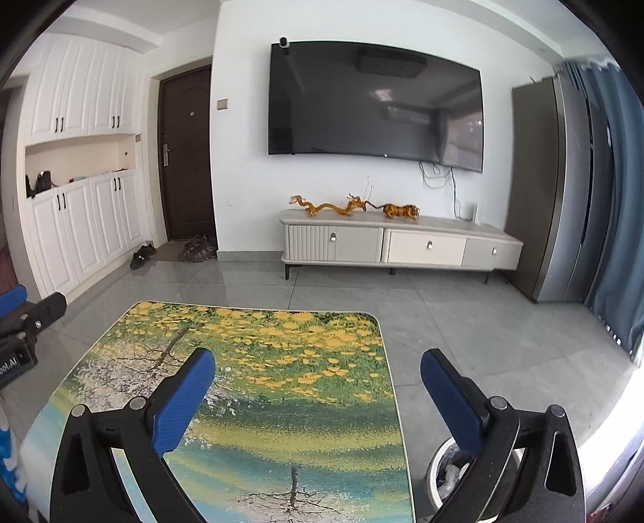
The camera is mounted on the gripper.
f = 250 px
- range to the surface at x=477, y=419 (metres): 0.06
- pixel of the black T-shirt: not in frame
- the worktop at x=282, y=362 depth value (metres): 0.38
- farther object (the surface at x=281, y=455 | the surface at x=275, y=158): surface at x=275, y=158
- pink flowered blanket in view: no
